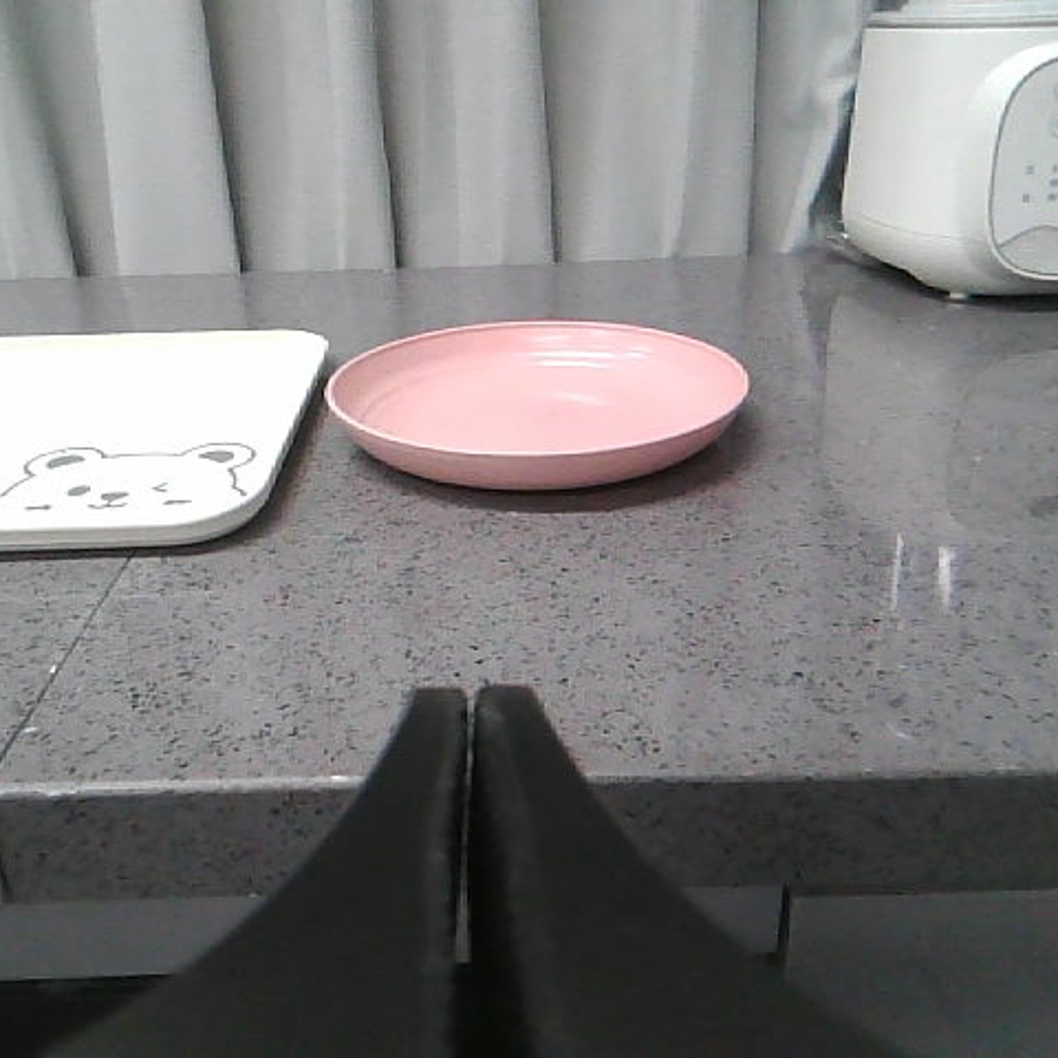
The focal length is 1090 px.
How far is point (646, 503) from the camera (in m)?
0.453
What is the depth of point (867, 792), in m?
0.299
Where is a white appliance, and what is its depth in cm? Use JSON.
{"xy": [1015, 126], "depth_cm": 63.9}
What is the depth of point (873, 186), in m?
0.752
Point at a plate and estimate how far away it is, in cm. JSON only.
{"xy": [530, 406], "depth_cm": 54.8}
